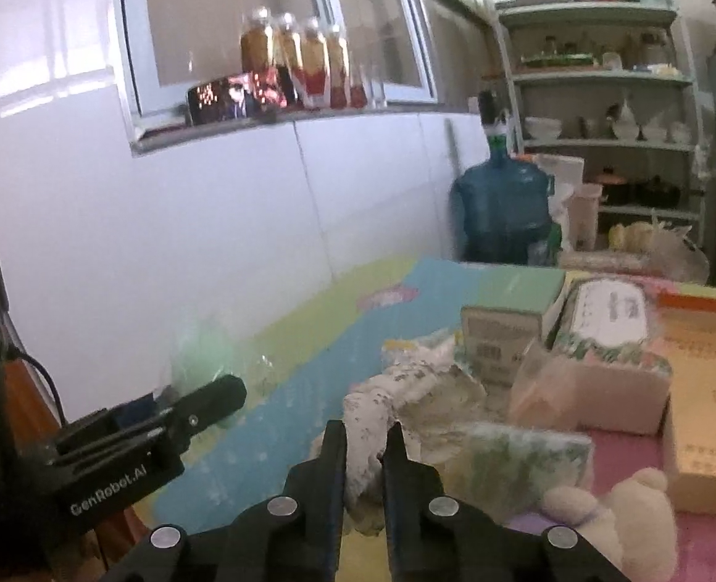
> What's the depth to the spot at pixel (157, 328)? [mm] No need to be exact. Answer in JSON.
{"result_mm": 374}
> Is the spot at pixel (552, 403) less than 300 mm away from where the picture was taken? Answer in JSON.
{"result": true}
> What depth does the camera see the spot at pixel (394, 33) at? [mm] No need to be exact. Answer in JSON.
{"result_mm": 995}
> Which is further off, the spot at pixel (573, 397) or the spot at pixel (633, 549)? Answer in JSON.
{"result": "spot at pixel (573, 397)"}
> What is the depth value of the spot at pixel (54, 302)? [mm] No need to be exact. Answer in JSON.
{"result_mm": 278}
